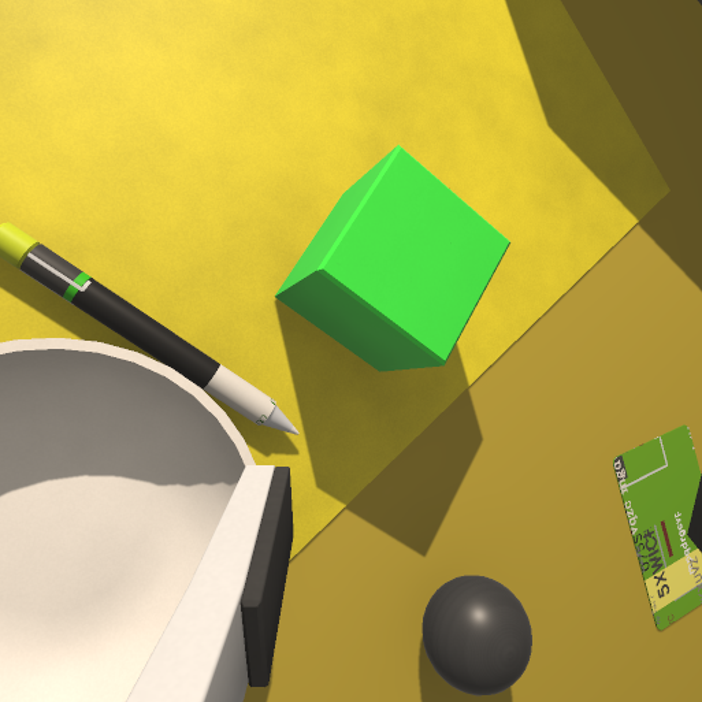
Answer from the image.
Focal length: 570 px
[INFO] the pen at pixel (134, 325) / the cube at pixel (396, 267) distance: 8.5 centimeters
[INFO] the bowl at pixel (85, 523) / point (606, 500) distance: 22.1 centimeters
[INFO] the card at pixel (663, 523) / the ball at pixel (476, 635) distance: 13.8 centimeters
